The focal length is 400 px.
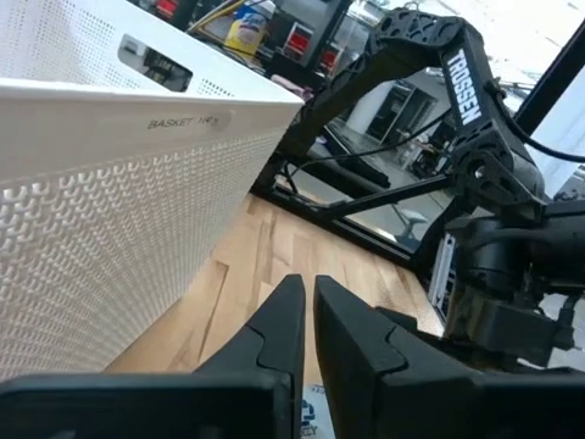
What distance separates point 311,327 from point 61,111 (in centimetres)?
7.5

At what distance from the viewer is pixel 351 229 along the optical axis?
2.884 feet

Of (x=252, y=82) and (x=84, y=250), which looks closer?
(x=84, y=250)

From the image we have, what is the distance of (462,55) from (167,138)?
406 millimetres

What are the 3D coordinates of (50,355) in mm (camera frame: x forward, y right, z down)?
(164, -105, 59)

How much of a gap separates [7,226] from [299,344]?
0.08 meters

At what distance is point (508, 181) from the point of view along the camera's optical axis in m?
0.34

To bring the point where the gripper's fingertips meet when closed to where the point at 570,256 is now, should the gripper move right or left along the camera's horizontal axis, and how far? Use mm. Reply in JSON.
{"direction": "right", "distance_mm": 198}

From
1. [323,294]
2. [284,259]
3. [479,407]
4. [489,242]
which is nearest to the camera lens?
[479,407]

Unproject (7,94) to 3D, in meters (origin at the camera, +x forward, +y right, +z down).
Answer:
(0.071, -0.053, -0.023)

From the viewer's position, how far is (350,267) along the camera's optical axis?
721 millimetres

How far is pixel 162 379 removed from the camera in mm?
34

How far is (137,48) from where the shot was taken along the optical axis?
0.37 meters

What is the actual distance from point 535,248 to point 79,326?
1.042ft

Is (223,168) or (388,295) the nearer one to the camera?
(223,168)

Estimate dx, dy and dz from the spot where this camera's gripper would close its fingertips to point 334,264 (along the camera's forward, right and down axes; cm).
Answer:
(59.2, 6.8, 5.9)

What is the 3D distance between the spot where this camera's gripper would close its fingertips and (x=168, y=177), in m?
0.09

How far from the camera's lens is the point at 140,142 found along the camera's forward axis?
0.410 ft

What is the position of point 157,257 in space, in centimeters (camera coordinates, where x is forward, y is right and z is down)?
(21.9, -7.6, 2.2)

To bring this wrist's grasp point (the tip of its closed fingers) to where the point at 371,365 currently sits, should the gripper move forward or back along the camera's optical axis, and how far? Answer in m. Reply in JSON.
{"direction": "back", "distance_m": 0.047}

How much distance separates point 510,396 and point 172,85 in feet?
1.29

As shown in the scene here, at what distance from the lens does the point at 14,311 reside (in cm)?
12.2

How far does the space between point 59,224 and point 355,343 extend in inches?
3.76

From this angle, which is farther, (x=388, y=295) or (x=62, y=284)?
(x=388, y=295)

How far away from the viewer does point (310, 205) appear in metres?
0.86

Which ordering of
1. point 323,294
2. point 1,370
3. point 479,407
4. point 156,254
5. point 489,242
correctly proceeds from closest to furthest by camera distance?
point 479,407 → point 323,294 → point 1,370 → point 156,254 → point 489,242

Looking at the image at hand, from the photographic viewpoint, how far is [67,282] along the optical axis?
0.14 metres
